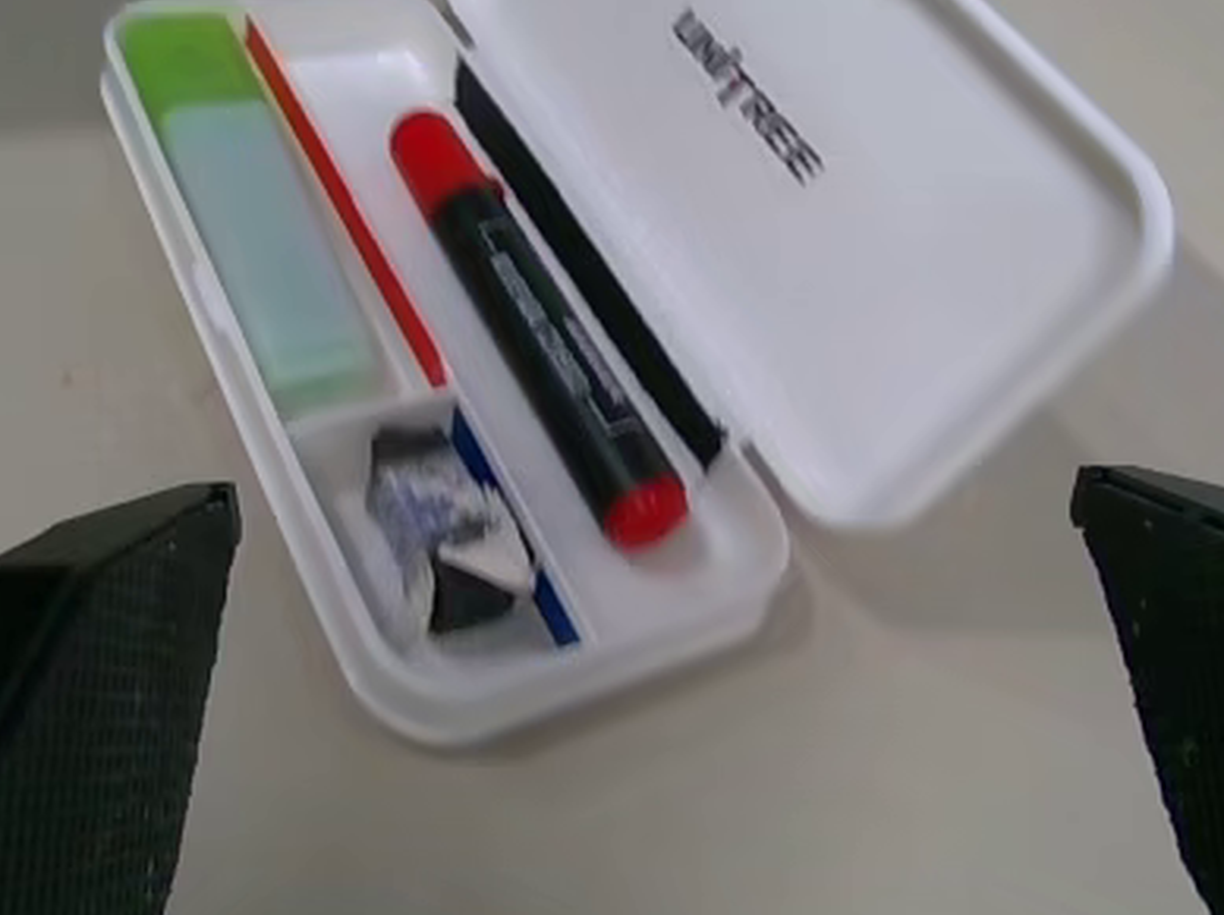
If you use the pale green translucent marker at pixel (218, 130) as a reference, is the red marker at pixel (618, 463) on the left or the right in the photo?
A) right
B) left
A) right
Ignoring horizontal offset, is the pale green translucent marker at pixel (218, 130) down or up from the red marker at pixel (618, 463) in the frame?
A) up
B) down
A) up
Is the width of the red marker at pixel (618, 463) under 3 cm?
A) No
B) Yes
B) Yes
